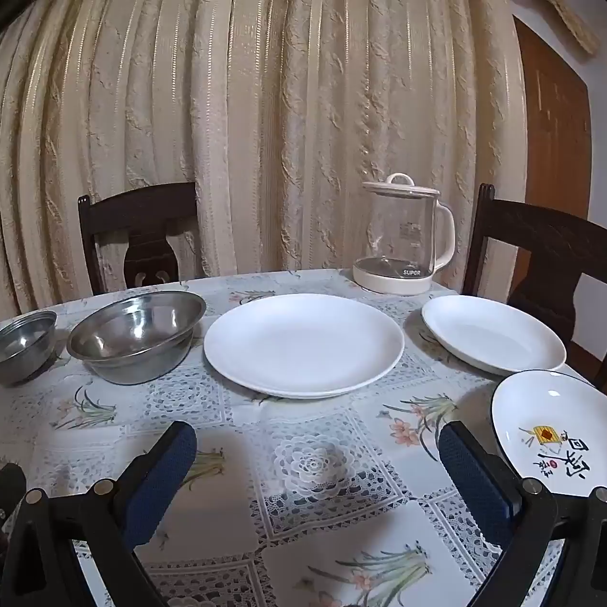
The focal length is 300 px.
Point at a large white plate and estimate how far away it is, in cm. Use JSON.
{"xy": [287, 345], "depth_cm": 33.0}
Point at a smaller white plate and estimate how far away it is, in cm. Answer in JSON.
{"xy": [561, 434], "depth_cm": 19.0}
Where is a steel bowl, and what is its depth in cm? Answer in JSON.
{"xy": [132, 340], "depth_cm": 30.1}
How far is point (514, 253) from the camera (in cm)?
95.3
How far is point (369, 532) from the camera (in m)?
0.146
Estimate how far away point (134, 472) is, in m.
0.065
